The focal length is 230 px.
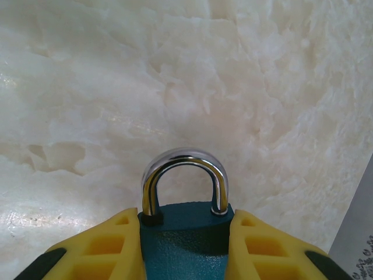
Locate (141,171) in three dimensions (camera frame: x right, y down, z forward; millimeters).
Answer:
(-40, 28, 220)

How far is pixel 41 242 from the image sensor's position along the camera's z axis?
190 mm

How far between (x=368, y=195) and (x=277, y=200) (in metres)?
0.345

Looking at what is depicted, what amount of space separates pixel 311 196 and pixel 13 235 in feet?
1.407

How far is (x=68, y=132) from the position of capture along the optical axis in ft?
0.586

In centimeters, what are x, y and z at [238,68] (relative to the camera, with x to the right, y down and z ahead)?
(6.1, -7.9, 24.8)

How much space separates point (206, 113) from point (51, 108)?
14.1 centimetres

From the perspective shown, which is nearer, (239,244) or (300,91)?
(239,244)

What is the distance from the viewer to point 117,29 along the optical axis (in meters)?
0.178

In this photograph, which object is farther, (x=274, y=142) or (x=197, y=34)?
(x=274, y=142)

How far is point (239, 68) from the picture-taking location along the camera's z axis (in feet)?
0.816

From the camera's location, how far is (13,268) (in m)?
0.184

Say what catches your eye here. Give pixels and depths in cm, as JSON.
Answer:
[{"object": "chrome shackle", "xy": [185, 159], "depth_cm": 7.9}, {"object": "teal padlock", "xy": [187, 239], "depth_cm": 8.3}]

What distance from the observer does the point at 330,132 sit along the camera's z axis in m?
0.381

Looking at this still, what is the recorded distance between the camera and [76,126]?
7.11 inches

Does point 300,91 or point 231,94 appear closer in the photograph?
point 231,94

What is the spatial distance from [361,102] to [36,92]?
49.6 cm

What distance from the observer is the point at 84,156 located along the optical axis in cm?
19.0
